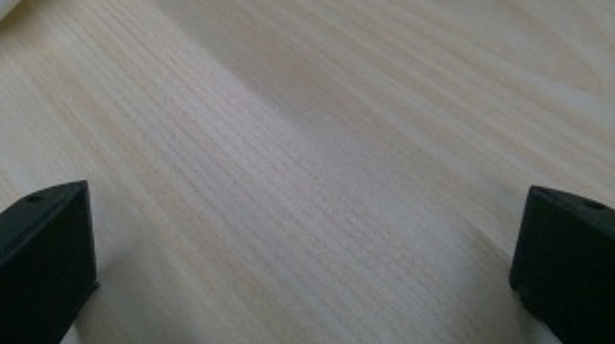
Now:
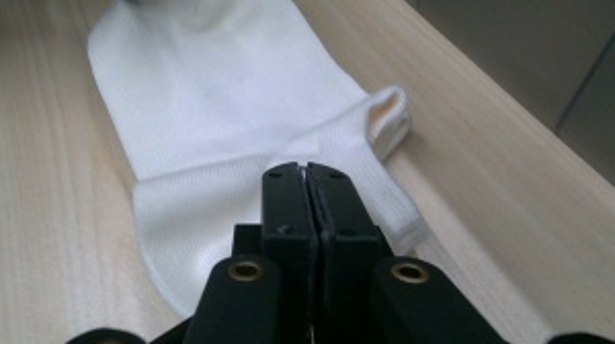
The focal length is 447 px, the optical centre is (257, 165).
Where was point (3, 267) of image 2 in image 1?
out of view
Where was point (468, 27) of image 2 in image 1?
out of view
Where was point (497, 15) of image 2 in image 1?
out of view
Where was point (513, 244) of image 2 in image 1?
out of view
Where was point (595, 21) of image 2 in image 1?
out of view
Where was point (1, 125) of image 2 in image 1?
out of view
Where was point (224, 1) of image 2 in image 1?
out of view
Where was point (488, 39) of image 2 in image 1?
out of view
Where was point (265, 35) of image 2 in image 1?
out of view
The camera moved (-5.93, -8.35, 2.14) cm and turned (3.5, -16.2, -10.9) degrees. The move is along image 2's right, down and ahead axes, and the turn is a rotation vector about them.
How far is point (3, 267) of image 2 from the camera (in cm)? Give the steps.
In image 1: out of view, so can't triangulate
Depth: about 15.3 cm
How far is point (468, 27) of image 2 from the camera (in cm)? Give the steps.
In image 1: out of view, so can't triangulate
Depth: about 16.0 cm
